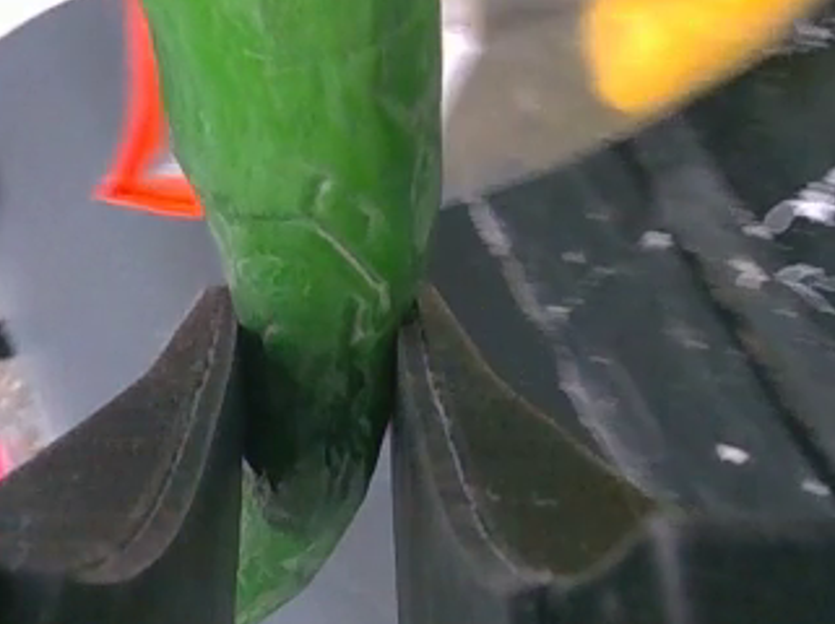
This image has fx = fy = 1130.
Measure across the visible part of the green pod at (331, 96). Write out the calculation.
Physical size ≈ 2.6 cm
Edges: (167, 118), (438, 82)
Size in pixels = sqrt((438 - 167)^2 + (118 - 82)^2) = 273 px
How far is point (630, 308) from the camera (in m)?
0.415
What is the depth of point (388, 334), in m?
0.122
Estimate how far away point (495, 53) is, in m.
0.272
